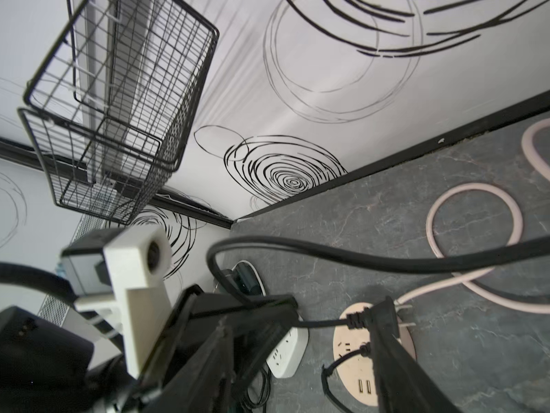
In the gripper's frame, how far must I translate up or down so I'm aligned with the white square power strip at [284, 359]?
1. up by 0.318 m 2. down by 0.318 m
2
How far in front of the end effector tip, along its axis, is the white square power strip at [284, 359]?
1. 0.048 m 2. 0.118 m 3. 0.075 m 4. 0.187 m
4
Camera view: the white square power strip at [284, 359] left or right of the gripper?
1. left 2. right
1
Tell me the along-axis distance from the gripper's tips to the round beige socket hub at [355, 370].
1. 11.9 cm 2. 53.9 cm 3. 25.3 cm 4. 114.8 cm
1
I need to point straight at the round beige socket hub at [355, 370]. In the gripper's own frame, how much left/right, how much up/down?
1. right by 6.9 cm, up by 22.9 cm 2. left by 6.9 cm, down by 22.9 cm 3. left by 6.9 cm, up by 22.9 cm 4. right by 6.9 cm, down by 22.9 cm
4
